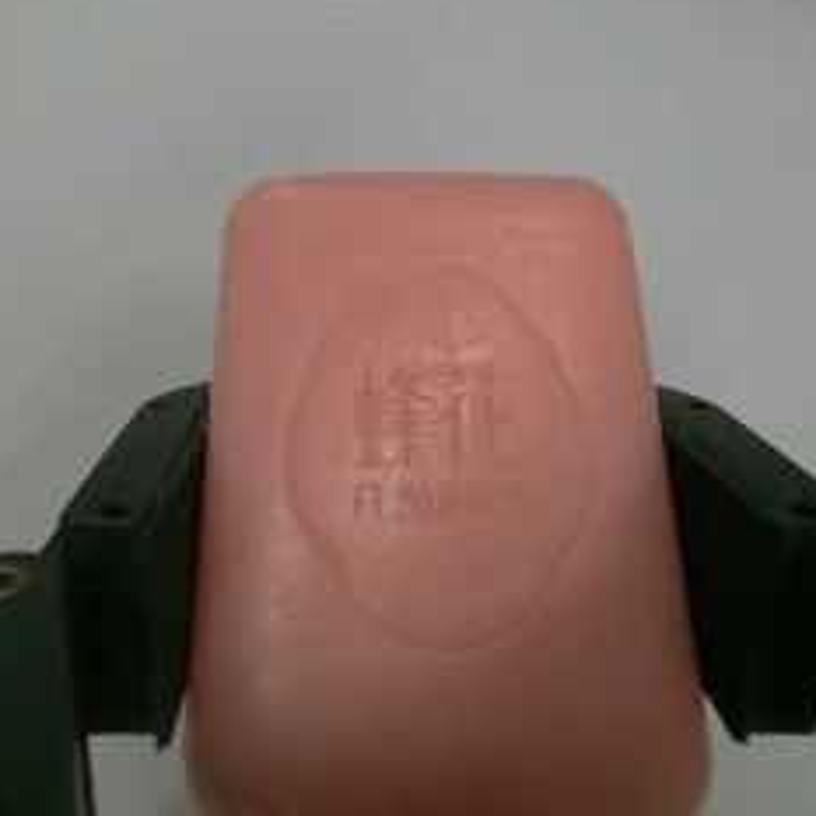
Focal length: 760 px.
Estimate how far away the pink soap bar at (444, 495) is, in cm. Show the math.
True size ≈ 4.9 cm
Endpoints: (208, 495), (667, 495)
Size in pixels = 667 − 208 = 459 px
Distance = focal length × true size / size in pixels = 760 × 4.9 / 459 = 8.1 cm
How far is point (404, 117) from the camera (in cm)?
17.8
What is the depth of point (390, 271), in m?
0.086
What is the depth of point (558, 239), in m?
0.087
